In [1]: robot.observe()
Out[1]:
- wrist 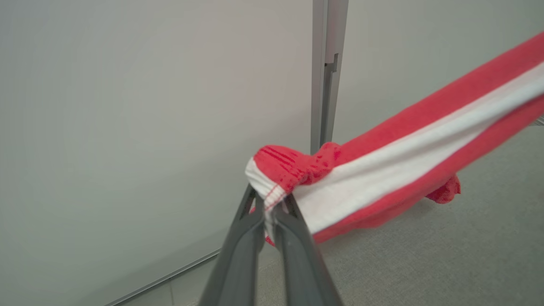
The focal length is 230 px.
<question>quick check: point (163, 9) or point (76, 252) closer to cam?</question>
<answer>The nearer one is point (163, 9).</answer>
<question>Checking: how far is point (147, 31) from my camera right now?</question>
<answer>Roughly 9.8in.</answer>
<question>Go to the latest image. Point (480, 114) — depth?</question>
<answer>3.9in, roughly.</answer>
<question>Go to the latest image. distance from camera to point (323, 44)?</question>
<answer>About 14.4in.</answer>
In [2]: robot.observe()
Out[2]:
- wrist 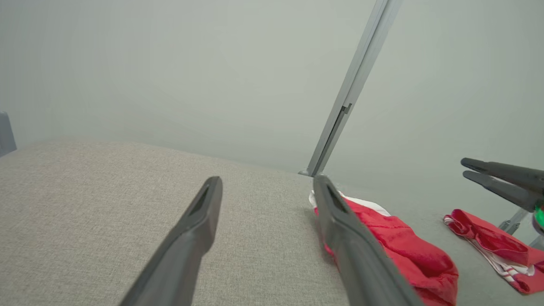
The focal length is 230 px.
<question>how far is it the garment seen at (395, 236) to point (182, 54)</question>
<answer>Around 24.0in, point to point.</answer>
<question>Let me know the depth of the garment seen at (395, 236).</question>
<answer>Somewhere near 12.2in.</answer>
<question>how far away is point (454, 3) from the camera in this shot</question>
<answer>Approximately 23.6in.</answer>
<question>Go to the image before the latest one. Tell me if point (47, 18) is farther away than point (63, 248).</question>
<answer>no</answer>
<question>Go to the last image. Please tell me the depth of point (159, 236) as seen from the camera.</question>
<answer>The depth is 10.2in.</answer>
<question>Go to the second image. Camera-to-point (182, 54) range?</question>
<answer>Maybe 23.3in.</answer>
